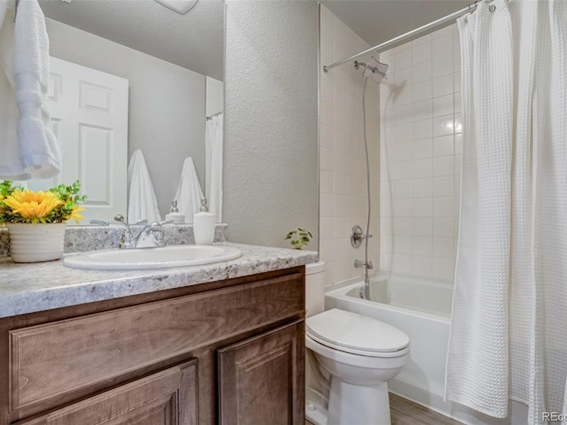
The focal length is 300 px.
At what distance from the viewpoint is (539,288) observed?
1.09 m

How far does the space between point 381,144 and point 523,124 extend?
1.37 m

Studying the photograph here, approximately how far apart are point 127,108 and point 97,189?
32 centimetres

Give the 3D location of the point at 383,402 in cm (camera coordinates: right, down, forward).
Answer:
(43, 82, 128)

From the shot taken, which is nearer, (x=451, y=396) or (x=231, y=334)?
(x=231, y=334)

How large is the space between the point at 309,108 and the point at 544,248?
1.35 m

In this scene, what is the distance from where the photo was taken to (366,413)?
1260 millimetres

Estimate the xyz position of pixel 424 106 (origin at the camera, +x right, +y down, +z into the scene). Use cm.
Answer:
(107, -80, 225)

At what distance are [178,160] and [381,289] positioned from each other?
1.76 m

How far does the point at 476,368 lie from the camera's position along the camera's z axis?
47.6 inches

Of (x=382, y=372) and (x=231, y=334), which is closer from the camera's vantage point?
(x=231, y=334)

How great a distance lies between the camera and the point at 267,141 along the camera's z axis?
158 cm

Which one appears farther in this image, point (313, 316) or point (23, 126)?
point (313, 316)

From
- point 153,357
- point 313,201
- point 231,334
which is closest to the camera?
point 153,357

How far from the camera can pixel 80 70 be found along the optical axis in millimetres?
1006

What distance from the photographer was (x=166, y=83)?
1.22 metres

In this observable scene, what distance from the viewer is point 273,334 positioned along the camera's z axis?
830 mm

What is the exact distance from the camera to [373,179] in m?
2.43

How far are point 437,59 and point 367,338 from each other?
205 centimetres

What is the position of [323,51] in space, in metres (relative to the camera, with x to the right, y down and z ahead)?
(0.27, -1.06, 1.96)

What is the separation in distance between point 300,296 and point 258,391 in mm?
280

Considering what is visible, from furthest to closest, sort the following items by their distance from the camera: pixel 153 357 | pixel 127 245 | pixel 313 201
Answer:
pixel 313 201 > pixel 127 245 > pixel 153 357

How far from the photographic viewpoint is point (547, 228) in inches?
43.9
